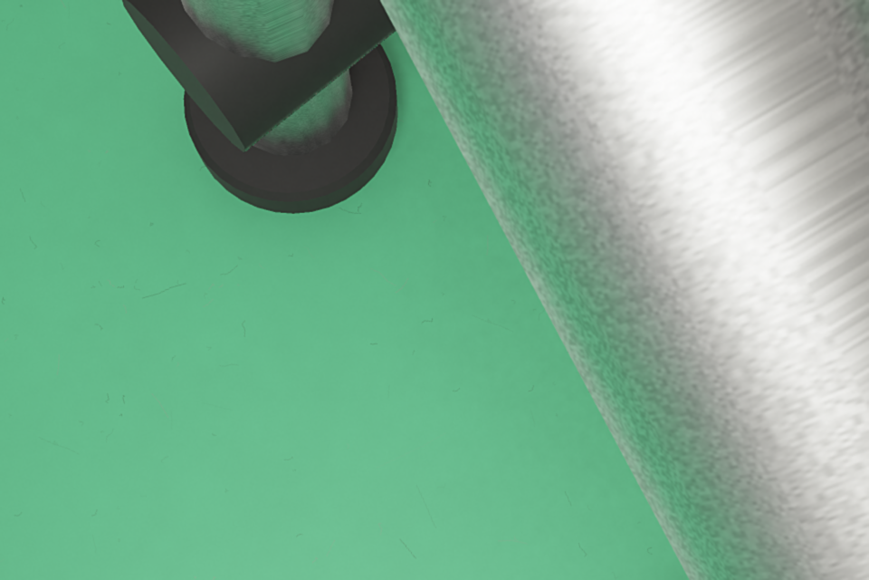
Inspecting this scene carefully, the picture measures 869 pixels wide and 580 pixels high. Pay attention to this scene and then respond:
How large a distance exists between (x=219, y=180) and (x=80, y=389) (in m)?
0.141

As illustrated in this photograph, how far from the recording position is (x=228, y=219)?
0.836 m

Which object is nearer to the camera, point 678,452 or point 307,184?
point 678,452

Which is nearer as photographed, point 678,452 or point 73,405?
point 678,452

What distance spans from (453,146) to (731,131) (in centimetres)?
65.6

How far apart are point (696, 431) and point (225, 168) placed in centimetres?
62.0

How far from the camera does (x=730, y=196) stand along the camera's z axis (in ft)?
0.641

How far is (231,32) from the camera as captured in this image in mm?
615

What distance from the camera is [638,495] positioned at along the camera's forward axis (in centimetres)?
80.7

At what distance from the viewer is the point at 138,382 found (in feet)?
2.684

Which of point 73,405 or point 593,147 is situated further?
point 73,405

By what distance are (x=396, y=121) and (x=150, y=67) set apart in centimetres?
14.9

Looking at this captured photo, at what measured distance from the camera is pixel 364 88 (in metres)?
0.815

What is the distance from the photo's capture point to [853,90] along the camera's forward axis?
0.196 m

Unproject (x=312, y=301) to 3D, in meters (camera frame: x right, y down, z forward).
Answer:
(-0.069, 0.006, 0.827)

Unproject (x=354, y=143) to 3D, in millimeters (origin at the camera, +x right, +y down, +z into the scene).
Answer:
(-44, -81, 809)

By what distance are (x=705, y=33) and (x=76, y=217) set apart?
69.0cm

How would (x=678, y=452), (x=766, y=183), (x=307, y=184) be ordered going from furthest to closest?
(x=307, y=184)
(x=678, y=452)
(x=766, y=183)

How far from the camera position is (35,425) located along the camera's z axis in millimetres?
813

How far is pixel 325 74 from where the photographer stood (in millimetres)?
681

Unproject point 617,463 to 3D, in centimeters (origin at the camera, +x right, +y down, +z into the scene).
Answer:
(10.2, 9.6, 81.0)

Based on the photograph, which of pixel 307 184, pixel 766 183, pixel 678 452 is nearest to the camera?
pixel 766 183
